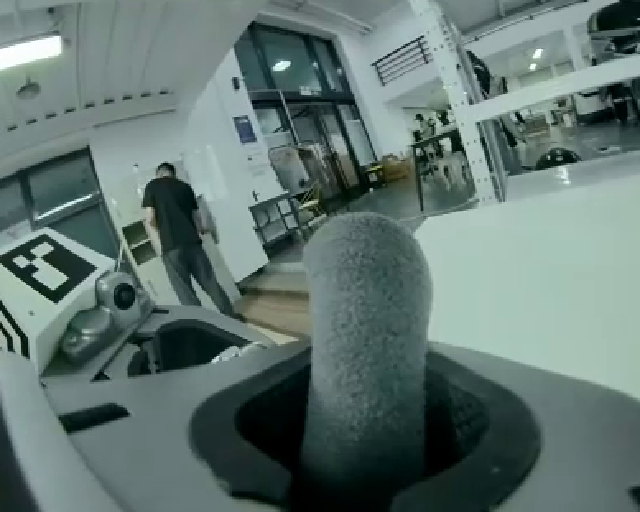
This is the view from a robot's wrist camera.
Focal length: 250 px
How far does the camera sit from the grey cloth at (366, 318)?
around 7.3 cm

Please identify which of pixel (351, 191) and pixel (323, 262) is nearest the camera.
pixel (323, 262)

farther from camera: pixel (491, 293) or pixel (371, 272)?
pixel (491, 293)

